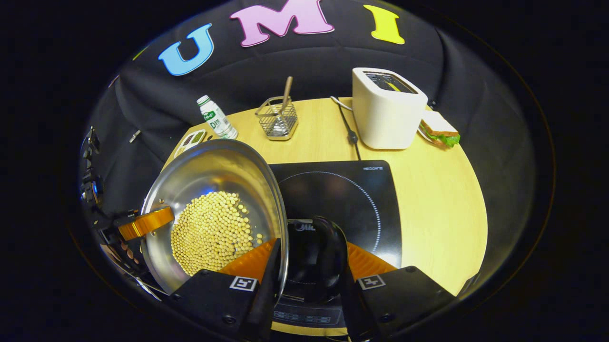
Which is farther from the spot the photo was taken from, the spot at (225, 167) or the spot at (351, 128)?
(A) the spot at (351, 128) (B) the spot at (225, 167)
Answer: (A) the spot at (351, 128)
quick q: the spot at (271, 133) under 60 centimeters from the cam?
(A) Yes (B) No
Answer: (A) Yes
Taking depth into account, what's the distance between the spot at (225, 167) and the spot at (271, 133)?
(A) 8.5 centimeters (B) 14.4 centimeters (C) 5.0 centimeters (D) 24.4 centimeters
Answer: (D) 24.4 centimeters
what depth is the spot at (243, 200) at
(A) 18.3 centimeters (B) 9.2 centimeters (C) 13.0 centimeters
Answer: (A) 18.3 centimeters
